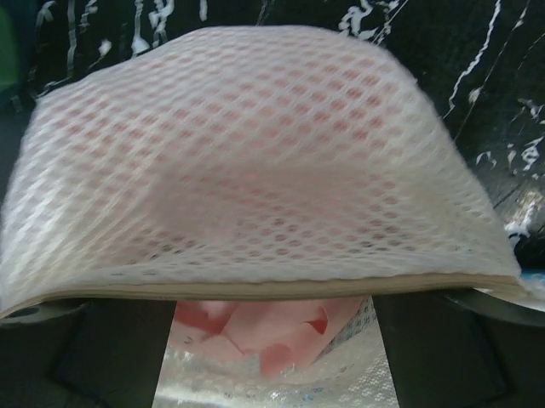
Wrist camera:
[INFO] the surface at x=407, y=48 camera range (centimeters): 14.2
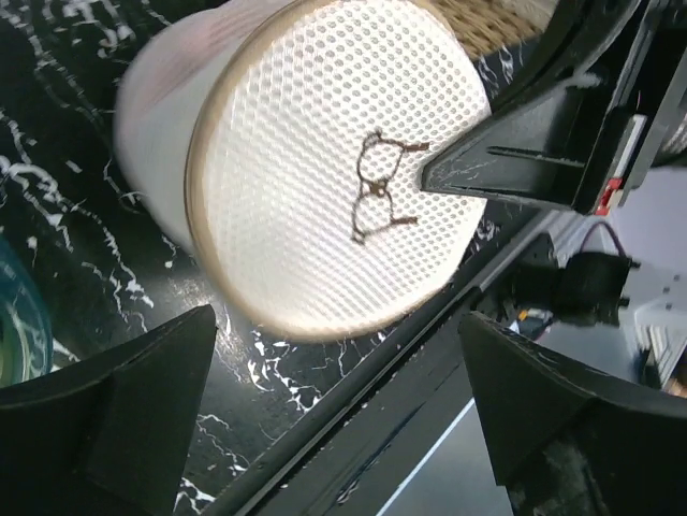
[INFO] the surface at x=582, y=90 camera range (centimeters): 19.7
